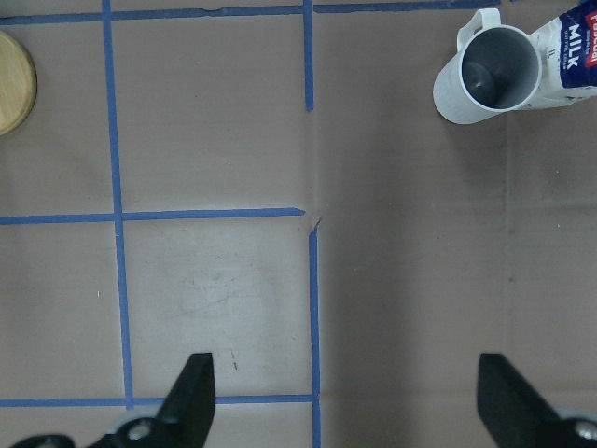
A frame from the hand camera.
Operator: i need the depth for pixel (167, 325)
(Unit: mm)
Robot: 545
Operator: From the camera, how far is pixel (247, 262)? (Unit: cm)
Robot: 53.8
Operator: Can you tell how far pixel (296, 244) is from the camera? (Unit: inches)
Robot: 21.1
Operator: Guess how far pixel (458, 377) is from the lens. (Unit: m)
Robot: 0.545
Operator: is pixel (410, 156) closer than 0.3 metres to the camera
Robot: No
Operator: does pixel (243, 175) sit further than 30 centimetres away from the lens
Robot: Yes
